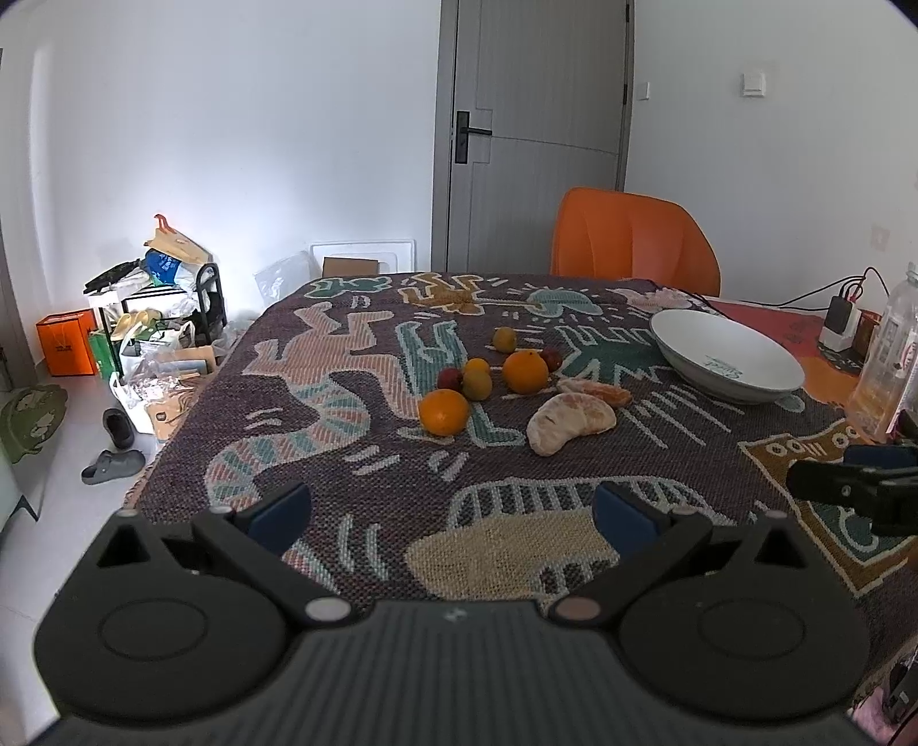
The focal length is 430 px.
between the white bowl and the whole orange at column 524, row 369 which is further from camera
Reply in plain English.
The more distant is the white bowl.

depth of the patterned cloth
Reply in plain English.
0.360 meters, roughly.

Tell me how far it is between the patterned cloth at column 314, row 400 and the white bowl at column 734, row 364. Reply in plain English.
It's about 0.484 meters.

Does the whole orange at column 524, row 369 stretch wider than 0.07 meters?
nope

